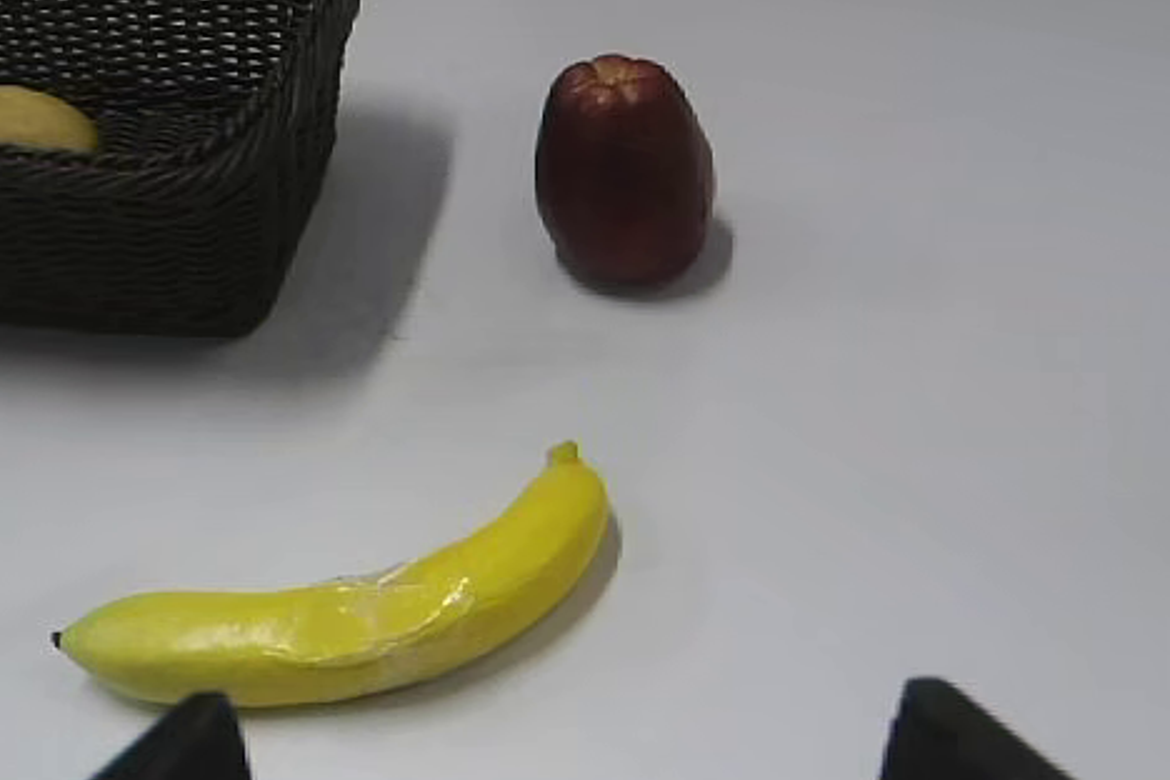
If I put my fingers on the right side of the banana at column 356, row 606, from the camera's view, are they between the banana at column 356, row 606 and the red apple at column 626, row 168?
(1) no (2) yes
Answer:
(2) yes
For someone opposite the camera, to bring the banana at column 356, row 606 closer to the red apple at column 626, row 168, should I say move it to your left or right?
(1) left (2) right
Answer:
(1) left
